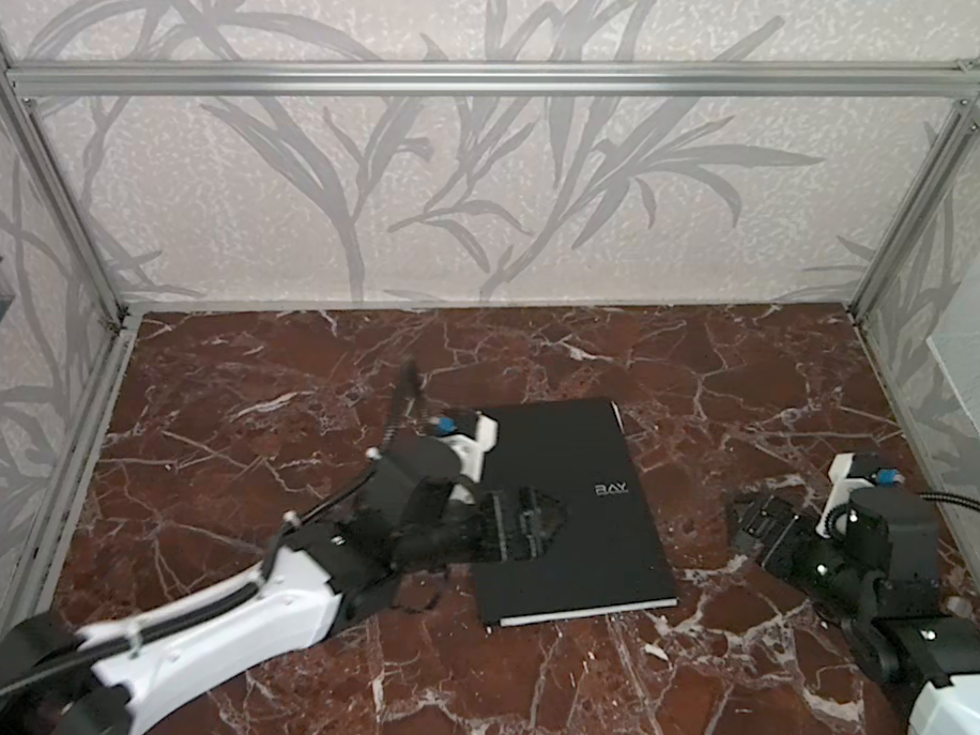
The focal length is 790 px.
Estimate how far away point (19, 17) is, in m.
0.92
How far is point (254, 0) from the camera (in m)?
0.91
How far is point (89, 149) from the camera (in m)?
1.05
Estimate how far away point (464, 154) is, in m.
1.07
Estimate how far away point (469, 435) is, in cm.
75.0
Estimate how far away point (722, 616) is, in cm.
93.1
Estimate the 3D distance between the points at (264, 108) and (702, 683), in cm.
87.1
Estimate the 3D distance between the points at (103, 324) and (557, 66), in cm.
79.4
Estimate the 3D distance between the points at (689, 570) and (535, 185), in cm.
55.9
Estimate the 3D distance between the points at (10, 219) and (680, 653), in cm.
98.2
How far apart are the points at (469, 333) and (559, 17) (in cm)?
46.3
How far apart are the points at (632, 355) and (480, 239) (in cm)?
28.8
